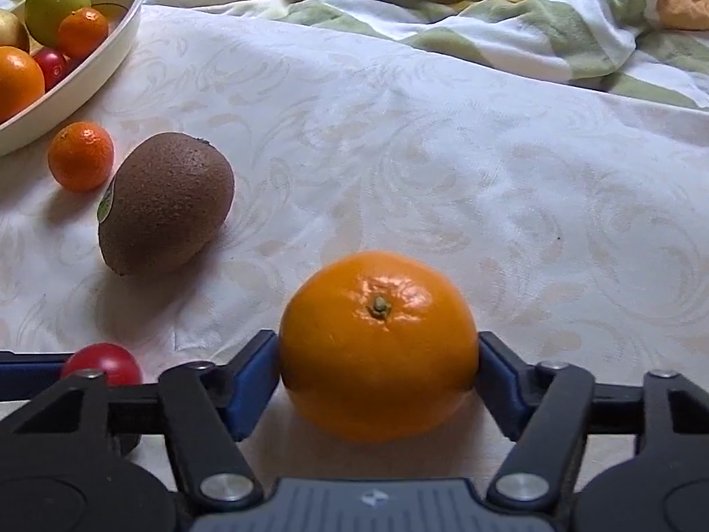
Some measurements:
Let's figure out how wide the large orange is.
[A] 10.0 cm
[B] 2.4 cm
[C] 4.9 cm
[C] 4.9 cm
